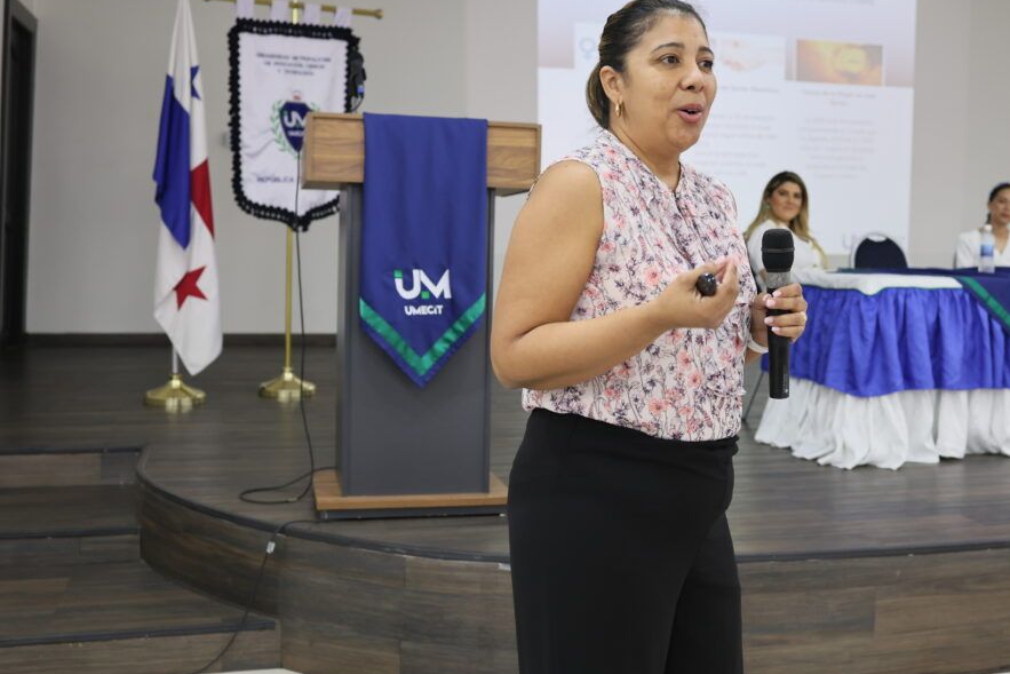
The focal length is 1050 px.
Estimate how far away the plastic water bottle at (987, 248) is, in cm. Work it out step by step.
Edges: (990, 225), (986, 272)
Physical size: about 21.7 cm
Apparent size = sqrt((990 - 986)^2 + (272 - 225)^2) = 47 px
Depth = focal length * physical size / apparent size = 1050 * 21.7 / 47 = 484.8 cm
